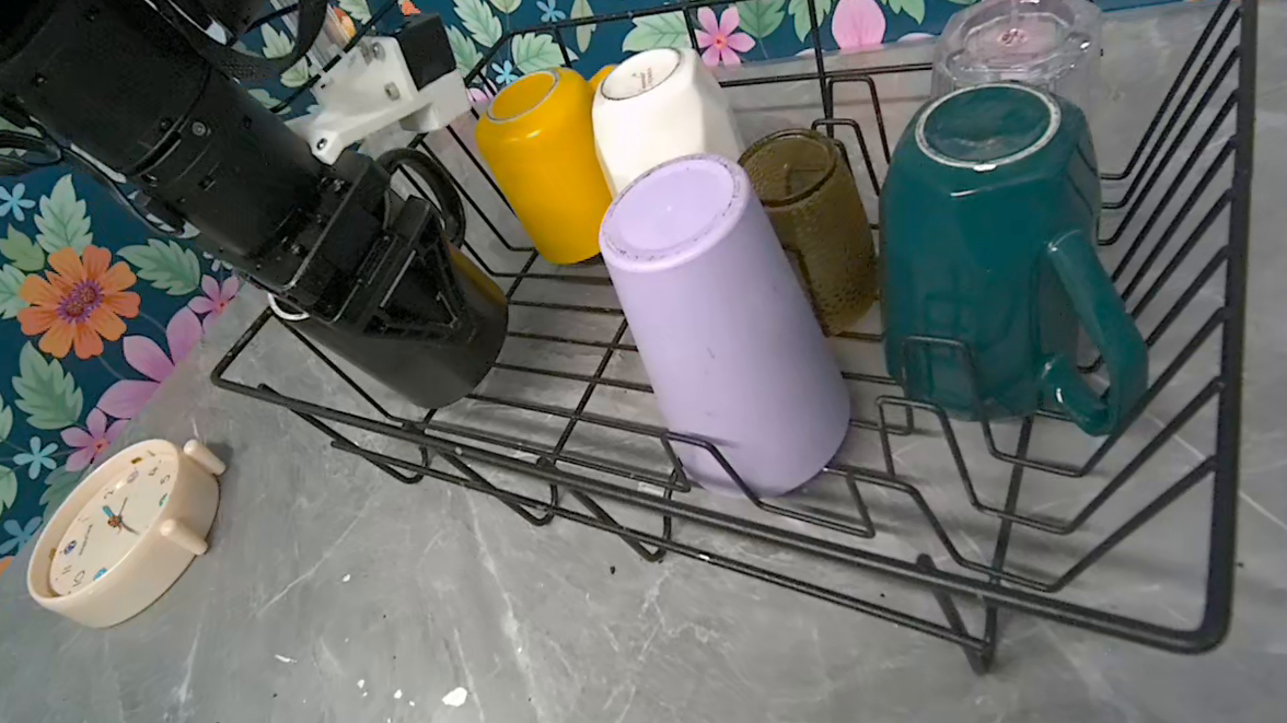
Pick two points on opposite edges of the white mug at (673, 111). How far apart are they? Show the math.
True size ≈ 7.0 cm
Opposite edges: (594, 134), (725, 96)
Size in pixels = √((725 − 594)² + (134 − 96)²) = 136 px
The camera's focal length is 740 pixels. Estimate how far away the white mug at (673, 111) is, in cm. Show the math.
Depth = focal length × true size / size in pixels = 740 × 7.0 / 136 = 38.1 cm
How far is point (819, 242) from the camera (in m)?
0.344
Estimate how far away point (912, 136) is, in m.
0.275
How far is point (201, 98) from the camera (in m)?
0.281
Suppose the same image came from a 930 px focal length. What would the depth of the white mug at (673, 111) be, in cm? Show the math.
Depth = focal length × true size / size in pixels = 930 × 7.0 / 136 = 47.9 cm
